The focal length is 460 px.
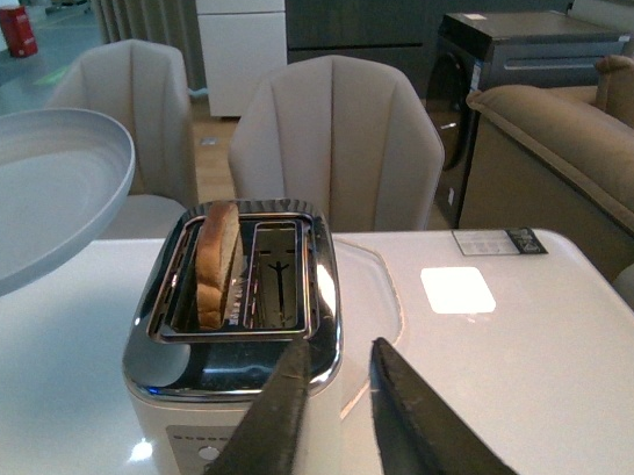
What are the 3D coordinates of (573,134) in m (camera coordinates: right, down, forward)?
(0.711, -0.287, 1.313)

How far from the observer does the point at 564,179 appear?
130.7 centimetres

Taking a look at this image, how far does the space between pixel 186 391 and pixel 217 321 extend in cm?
8.1

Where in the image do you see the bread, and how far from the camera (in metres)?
[217, 263], 0.346 metres

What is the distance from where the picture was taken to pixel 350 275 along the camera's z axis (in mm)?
689

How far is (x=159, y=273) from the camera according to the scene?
0.38 meters

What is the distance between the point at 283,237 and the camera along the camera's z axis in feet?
1.48

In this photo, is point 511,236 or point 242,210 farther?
point 511,236

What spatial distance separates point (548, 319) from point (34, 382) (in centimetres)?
64.3

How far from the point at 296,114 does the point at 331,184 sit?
0.668ft

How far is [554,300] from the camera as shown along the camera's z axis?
25.59 inches

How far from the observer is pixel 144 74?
1.36 metres

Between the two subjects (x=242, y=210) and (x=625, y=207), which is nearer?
(x=242, y=210)

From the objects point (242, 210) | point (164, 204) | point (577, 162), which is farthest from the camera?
point (164, 204)

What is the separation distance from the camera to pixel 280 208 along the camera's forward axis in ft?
1.52

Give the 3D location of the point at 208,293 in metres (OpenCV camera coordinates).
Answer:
(-0.083, 0.043, 0.349)

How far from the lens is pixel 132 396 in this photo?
29.0 centimetres

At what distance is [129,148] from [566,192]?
1.27 m
